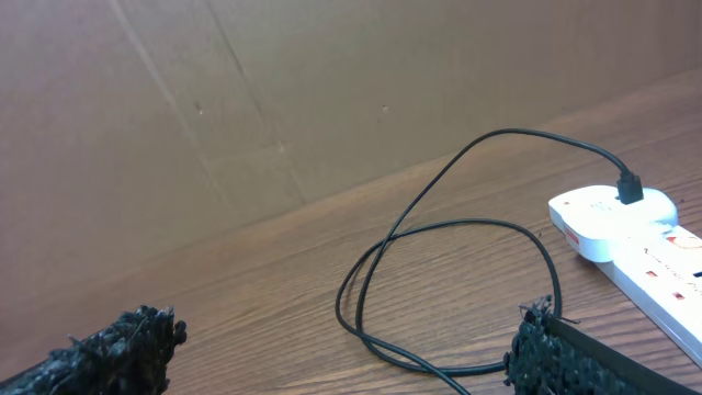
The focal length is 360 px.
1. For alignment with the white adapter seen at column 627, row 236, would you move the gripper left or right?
right
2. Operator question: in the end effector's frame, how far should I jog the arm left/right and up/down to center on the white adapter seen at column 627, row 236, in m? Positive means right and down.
0.203, 0.062
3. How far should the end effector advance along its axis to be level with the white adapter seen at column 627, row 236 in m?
0.151
